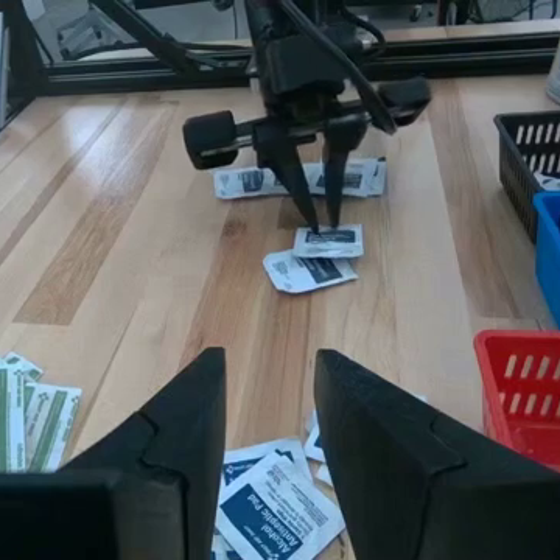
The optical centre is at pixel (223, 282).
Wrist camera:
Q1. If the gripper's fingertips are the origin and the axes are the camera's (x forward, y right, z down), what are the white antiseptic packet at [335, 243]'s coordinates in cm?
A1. (26.8, 7.3, -4.6)

